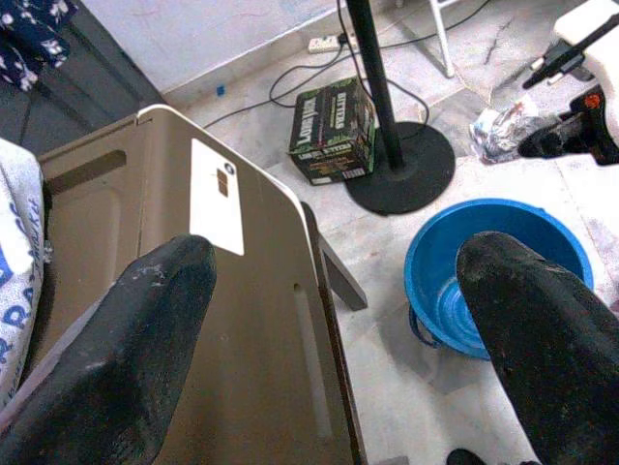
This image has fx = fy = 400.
From the camera's viewpoint, the closer of the spot at pixel [491, 40] and the spot at pixel [422, 418] is the spot at pixel [422, 418].
Between the spot at pixel [157, 222] and the spot at pixel [144, 393], the one that lies farther from the camera is the spot at pixel [157, 222].
The depth of the spot at pixel [63, 195] is 12 inches.
Measured from the camera, the spot at pixel [66, 49] is 30 inches away.
A straight line from the spot at pixel [66, 49] to the spot at pixel [144, 393] would be 36 inches long.
